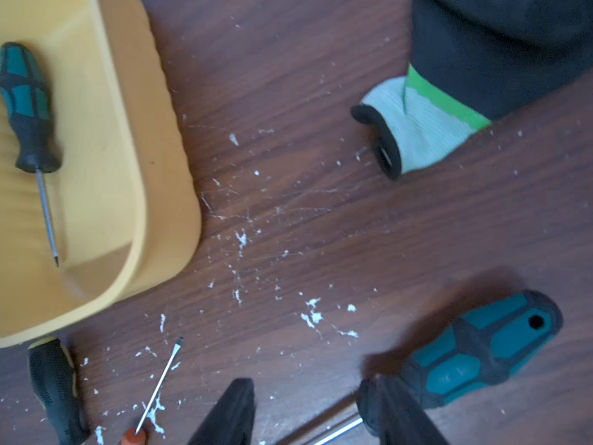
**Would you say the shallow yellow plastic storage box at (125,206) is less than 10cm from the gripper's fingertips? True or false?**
false

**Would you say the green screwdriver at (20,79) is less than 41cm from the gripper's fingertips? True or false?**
true

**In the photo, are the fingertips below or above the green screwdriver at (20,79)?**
below

